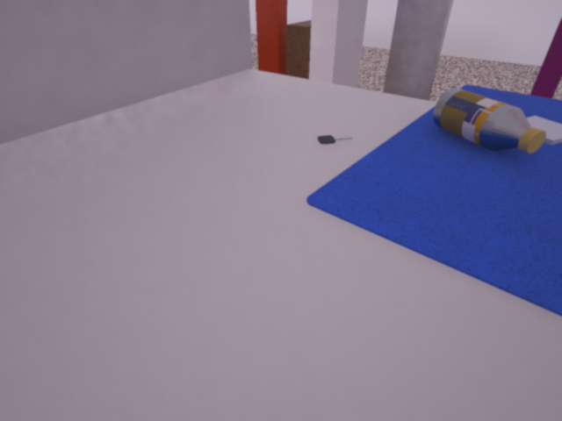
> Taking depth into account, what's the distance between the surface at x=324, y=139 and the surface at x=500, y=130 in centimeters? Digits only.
23.2
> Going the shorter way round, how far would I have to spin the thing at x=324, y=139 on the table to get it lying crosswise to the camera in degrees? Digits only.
11
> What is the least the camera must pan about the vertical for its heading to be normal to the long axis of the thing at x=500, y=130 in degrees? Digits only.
66
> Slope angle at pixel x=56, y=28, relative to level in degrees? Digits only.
90
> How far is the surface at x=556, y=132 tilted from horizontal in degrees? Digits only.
0
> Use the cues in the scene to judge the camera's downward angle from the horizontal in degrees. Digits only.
35
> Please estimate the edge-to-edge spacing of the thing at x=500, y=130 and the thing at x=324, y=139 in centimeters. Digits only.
13.3
